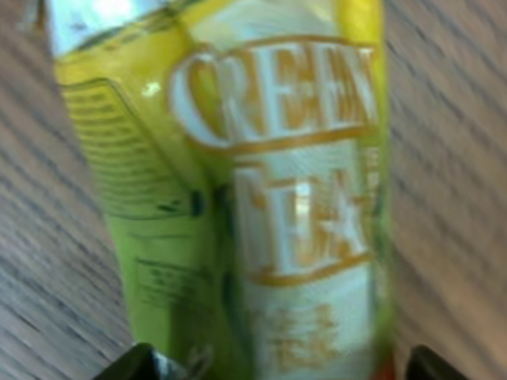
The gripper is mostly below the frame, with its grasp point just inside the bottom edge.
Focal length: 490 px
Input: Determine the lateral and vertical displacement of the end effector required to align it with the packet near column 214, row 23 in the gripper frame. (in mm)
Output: 9 millimeters to the left / 65 millimeters up
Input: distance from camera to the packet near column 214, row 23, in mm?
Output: 69 millimeters
